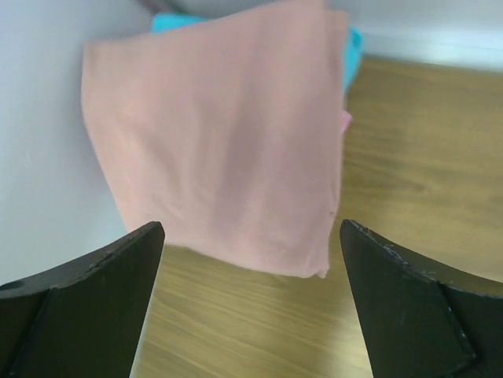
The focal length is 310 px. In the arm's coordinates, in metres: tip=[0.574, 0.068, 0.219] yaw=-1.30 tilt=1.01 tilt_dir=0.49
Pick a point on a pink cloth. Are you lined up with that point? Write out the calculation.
Pink cloth: pixel (212, 117)
Where the gripper would land if lowered straight down: (297, 224)
Gap right in the picture ≈ -0.068 m
Gap up in the picture ≈ 0.092 m
Picture right, in the arm's axes = (cos(yaw), sin(yaw)) = (cos(-1.30), sin(-1.30)) = (0.267, -0.964)
Picture up, in the arm's axes = (-sin(yaw), cos(yaw)) = (0.964, 0.267)
Move = gap right × picture right + gap up × picture up = -0.068 × (0.267, -0.964) + 0.092 × (0.964, 0.267) = (0.071, 0.090) m
Goal = tip + move = (0.574, 0.068) + (0.071, 0.090) = (0.645, 0.158) m
Length of the move = √(0.071² + 0.090²) = 0.115 m
Lined up (within 0.02 m)? 0.115 ≥ 0.02, so no
